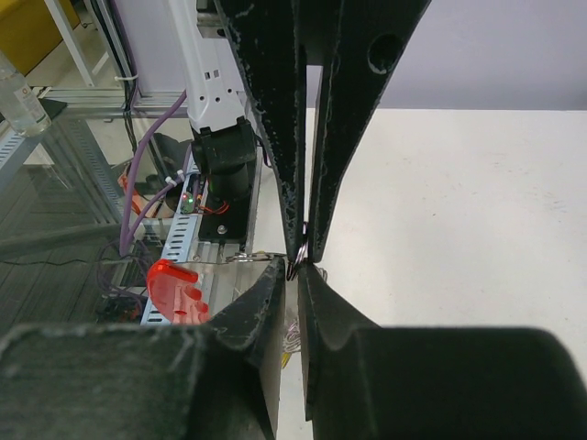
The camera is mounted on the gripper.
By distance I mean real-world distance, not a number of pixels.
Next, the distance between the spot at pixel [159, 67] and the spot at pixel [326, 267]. roughly 22 inches
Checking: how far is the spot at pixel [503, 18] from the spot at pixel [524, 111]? roughly 7 inches
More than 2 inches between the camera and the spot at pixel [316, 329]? yes
